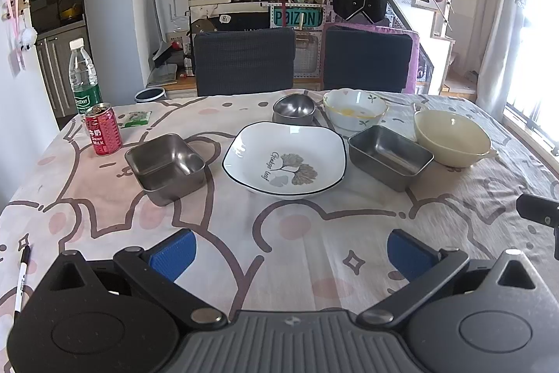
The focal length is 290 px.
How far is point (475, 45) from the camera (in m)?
2.531
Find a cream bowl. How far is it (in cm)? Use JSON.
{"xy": [457, 142], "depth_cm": 50.4}
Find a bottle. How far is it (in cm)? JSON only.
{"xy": [82, 73], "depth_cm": 46.2}
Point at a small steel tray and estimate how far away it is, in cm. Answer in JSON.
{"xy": [168, 168], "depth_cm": 47.6}
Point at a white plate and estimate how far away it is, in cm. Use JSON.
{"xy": [284, 161], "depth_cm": 43.8}
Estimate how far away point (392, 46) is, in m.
1.109
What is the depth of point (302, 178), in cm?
40.5
